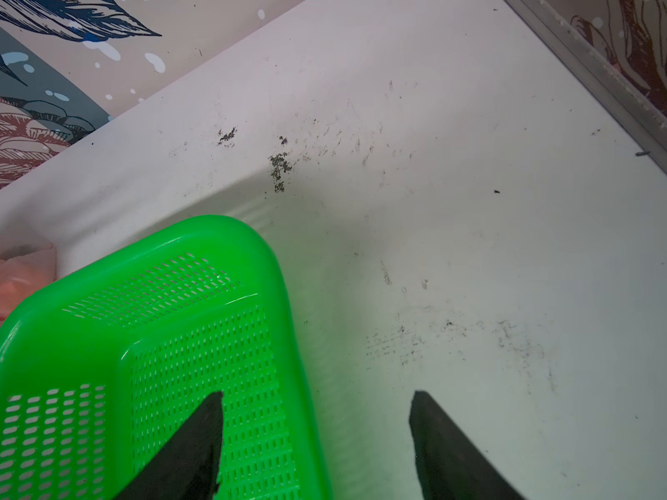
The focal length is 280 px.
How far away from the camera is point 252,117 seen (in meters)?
0.344

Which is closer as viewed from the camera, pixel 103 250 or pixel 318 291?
pixel 318 291

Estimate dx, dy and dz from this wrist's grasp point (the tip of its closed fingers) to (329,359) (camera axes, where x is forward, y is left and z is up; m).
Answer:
(0.150, -0.001, -0.039)

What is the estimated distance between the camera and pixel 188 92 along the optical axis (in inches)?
15.17

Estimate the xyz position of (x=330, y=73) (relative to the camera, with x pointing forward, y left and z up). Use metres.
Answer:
(0.332, 0.004, 0.196)

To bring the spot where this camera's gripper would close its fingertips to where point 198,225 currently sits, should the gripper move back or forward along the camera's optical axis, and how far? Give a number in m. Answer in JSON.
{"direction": "forward", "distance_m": 0.102}

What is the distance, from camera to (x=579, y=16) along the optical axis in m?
0.313

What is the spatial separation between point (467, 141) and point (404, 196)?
7.5cm

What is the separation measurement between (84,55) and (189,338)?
0.383 m

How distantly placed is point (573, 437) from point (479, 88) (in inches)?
10.97

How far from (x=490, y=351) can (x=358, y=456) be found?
0.416 ft

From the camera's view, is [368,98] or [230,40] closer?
[368,98]

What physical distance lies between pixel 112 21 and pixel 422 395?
50.5 cm

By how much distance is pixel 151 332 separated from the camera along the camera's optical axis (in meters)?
0.284

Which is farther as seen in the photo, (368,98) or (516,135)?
(368,98)

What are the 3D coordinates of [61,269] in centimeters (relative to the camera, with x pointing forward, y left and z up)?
(35.3, 36.3, -2.4)

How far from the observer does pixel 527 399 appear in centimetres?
20.8

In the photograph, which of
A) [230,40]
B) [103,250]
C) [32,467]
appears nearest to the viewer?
[32,467]

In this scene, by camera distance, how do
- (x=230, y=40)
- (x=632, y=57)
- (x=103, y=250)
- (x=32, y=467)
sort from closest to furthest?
(x=32, y=467) → (x=632, y=57) → (x=103, y=250) → (x=230, y=40)

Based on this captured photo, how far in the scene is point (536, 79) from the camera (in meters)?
0.271

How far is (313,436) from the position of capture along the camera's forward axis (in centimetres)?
14.7

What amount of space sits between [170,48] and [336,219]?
13.75 inches

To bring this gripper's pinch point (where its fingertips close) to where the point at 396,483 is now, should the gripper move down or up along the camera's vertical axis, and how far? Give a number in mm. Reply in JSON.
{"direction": "down", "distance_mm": 111}

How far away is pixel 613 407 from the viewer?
197 mm

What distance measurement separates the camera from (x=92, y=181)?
384mm

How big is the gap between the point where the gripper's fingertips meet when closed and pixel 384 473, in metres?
0.166

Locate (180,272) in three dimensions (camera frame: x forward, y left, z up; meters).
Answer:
(0.227, 0.128, -0.017)
